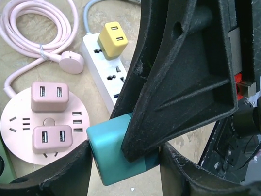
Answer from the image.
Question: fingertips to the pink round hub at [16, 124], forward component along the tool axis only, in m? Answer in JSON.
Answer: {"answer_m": 0.063}

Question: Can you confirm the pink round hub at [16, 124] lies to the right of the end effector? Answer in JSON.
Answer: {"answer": false}

